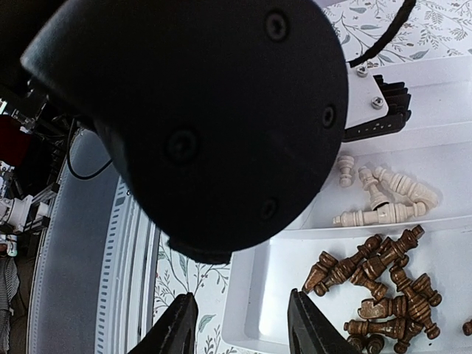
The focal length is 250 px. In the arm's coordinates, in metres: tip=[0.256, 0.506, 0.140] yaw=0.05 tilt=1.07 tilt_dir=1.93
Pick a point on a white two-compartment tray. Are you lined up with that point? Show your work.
White two-compartment tray: pixel (431, 150)
Spot straight below the gripper: (314, 304)
Offset right in the image ≈ 0.138 m
Offset up in the image ≈ 0.109 m
Image right, in the arm's axes = (cos(yaw), sin(yaw)) = (cos(0.05), sin(0.05)) = (0.999, 0.050)
Image up, in the arm's axes = (-sin(yaw), cos(yaw)) = (-0.050, 0.999)
Move = offset right · image right + offset up · image up = 0.138 · (0.999, 0.050) + 0.109 · (-0.050, 0.999) = (0.132, 0.116) m
New position = tip + move = (0.256, 0.506) + (0.132, 0.116) = (0.388, 0.622) m
Distance to move = √(0.132² + 0.116²) = 0.176 m
Lined up (within 0.02 m)? 0.176 ≥ 0.02, so no
